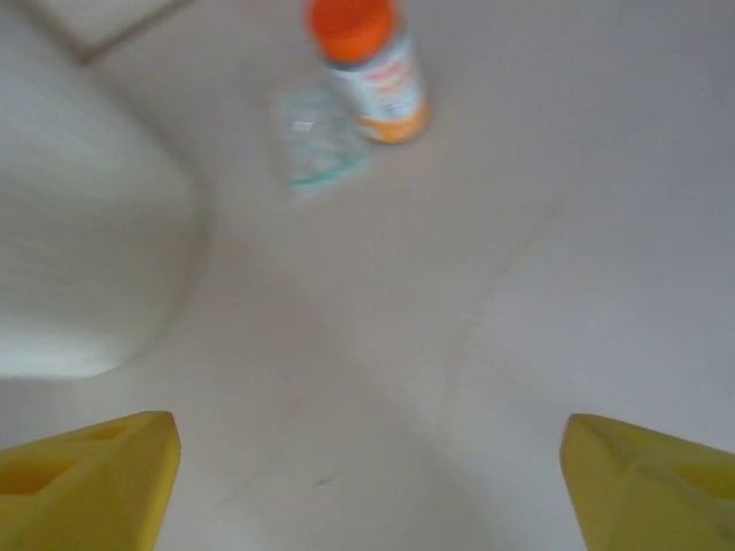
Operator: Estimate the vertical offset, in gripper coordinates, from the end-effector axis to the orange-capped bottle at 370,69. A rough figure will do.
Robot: Go 6 cm up.
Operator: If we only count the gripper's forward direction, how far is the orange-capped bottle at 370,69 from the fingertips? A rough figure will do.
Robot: 22 cm ahead.
